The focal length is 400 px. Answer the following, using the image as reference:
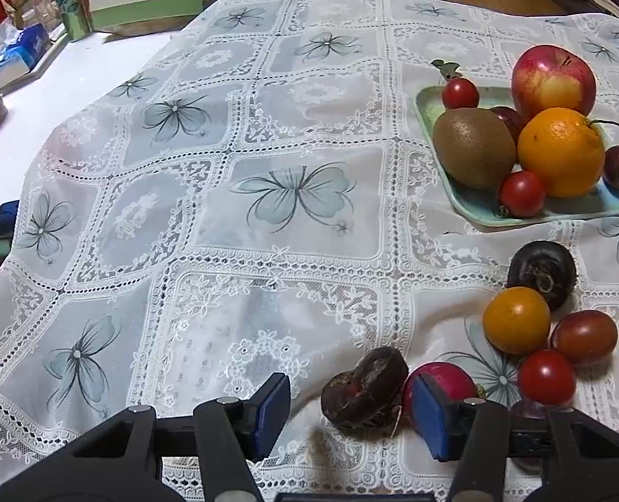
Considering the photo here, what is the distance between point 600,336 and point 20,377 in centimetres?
36.1

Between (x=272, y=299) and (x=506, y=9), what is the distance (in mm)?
1958

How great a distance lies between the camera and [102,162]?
370 millimetres

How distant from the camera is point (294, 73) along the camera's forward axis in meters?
0.38

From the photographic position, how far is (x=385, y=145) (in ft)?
0.96

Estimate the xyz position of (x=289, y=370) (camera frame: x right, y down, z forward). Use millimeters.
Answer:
(-11, 59, 193)

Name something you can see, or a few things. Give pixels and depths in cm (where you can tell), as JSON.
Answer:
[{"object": "pale green tray", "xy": [465, 196], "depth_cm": 26.6}, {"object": "yellow tomato", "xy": [517, 321], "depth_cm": 19.1}, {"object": "dark wrinkled fruit", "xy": [365, 395], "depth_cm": 16.2}, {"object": "pink radish", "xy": [441, 377]}, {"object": "white desk", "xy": [27, 115]}, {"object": "red tomato", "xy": [546, 377], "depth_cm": 17.6}]

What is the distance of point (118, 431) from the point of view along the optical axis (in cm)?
8.2

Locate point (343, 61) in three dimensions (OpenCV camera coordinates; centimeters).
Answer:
(3.0, -19.5, 38.2)

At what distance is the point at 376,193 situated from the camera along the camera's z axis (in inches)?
10.42

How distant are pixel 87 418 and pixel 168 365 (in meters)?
0.07

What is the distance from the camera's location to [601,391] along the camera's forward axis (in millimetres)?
185

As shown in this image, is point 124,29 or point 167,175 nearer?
point 167,175

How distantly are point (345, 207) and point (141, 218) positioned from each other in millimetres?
157

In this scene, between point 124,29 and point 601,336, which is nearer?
point 601,336

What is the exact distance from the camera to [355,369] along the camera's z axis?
17.2 centimetres

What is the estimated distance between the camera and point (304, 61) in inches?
15.74
